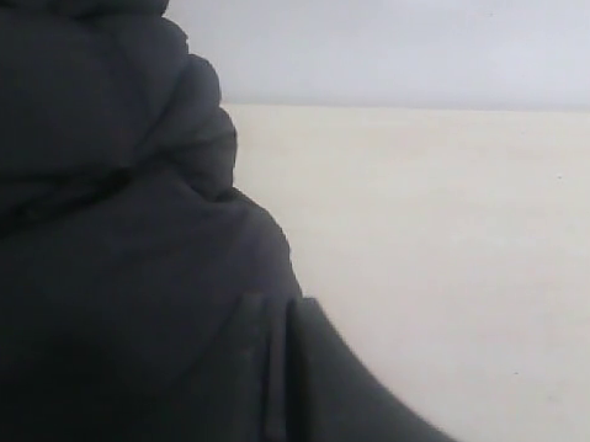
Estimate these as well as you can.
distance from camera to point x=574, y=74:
25.9 inches
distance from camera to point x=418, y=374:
14.5 inches
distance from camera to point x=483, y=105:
26.6 inches
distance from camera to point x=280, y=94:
25.9 inches
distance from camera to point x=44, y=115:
5.5 inches
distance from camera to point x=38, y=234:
5.5 inches
